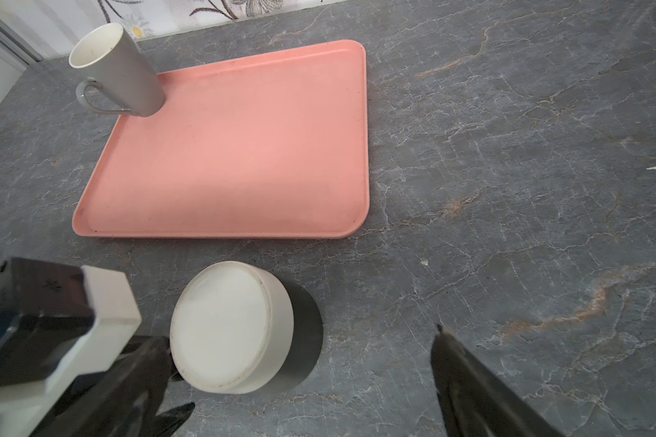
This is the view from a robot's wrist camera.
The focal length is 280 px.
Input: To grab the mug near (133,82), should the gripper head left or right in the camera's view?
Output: left
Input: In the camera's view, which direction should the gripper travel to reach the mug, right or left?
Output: left
